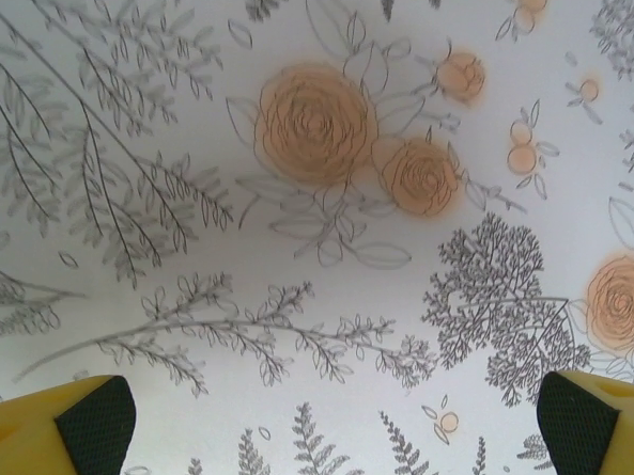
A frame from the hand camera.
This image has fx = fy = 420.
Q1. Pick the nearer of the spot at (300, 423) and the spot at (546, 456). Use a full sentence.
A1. Of the spot at (300, 423) and the spot at (546, 456), the lower depth value goes to the spot at (300, 423).

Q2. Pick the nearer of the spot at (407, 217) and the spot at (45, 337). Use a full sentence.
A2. Of the spot at (407, 217) and the spot at (45, 337), the lower depth value goes to the spot at (45, 337).

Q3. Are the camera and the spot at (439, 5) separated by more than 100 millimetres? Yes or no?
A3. yes

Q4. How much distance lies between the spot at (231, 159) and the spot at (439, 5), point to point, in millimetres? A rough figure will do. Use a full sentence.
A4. The segment joining the spot at (231, 159) and the spot at (439, 5) has a length of 92 millimetres.

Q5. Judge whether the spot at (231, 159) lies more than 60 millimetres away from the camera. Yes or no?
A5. yes

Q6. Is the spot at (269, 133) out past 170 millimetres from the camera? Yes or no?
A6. no

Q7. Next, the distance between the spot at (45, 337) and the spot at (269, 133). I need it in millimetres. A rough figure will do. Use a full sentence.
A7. Measured point to point, the spot at (45, 337) and the spot at (269, 133) are 89 millimetres apart.

